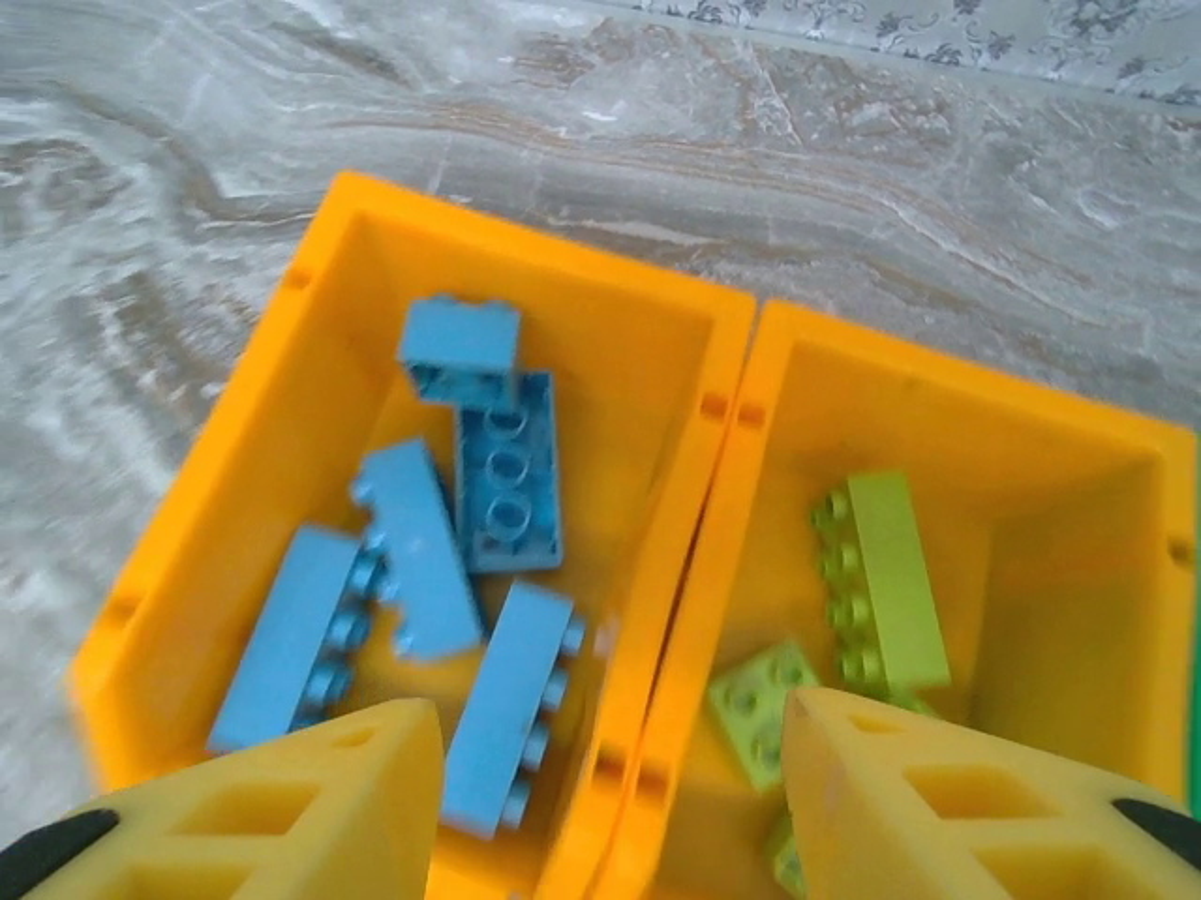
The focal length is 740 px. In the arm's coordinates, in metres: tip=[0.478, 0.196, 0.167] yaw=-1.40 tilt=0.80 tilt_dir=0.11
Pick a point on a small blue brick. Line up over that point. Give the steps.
Small blue brick: at (398, 486)
Where the gripper would land: (592, 728)
Gap right in the picture ≈ -0.055 m
Gap up in the picture ≈ 0.068 m
Picture right, in the arm's axes = (cos(yaw), sin(yaw)) = (cos(-1.40), sin(-1.40)) = (0.170, -0.985)
Picture up, in the arm's axes = (-sin(yaw), cos(yaw)) = (0.985, 0.170)
Move = gap right × picture right + gap up × picture up = -0.055 × (0.170, -0.985) + 0.068 × (0.985, 0.170) = (0.058, 0.066) m
Target = tip + move = (0.478, 0.196) + (0.058, 0.066) = (0.536, 0.262) m
Length of the move = √(0.058² + 0.066²) = 0.088 m
Lined up already (within 0.02 m)? 0.088 ≥ 0.02, so no
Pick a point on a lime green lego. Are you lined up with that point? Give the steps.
Lime green lego: at (873, 561)
Where the gripper would land: (592, 728)
Gap right in the picture ≈ 0.086 m
Gap up in the picture ≈ 0.045 m
Picture right, in the arm's axes = (cos(yaw), sin(yaw)) = (cos(-1.40), sin(-1.40)) = (0.170, -0.985)
Picture up, in the arm's axes = (-sin(yaw), cos(yaw)) = (0.985, 0.170)
Move = gap right × picture right + gap up × picture up = 0.086 × (0.170, -0.985) + 0.045 × (0.985, 0.170) = (0.059, -0.077) m
Target = tip + move = (0.478, 0.196) + (0.059, -0.077) = (0.537, 0.119) m
Length of the move = √(0.059² + (-0.077)²) = 0.097 m
Lined up (within 0.02 m)? 0.097 ≥ 0.02, so no
